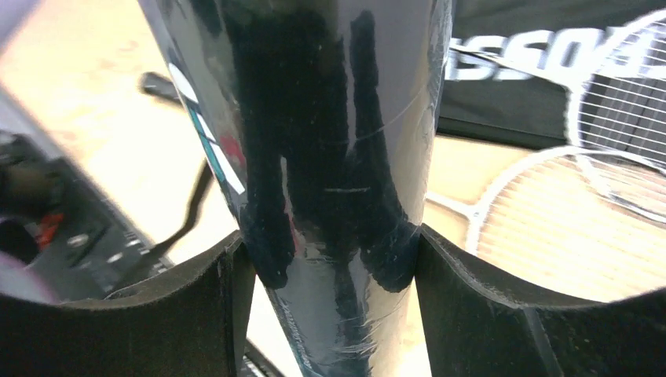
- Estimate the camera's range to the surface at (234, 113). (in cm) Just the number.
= 6.1
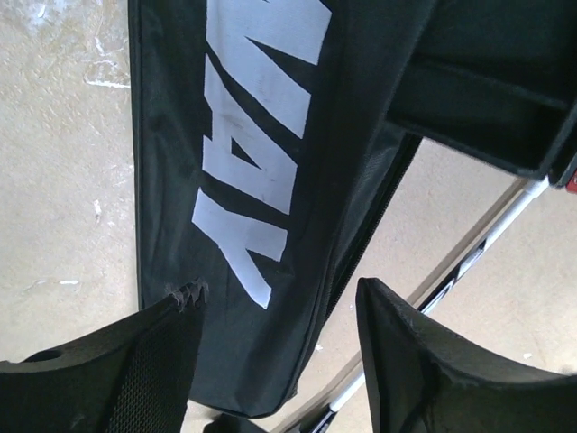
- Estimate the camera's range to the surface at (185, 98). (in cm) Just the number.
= 18.1
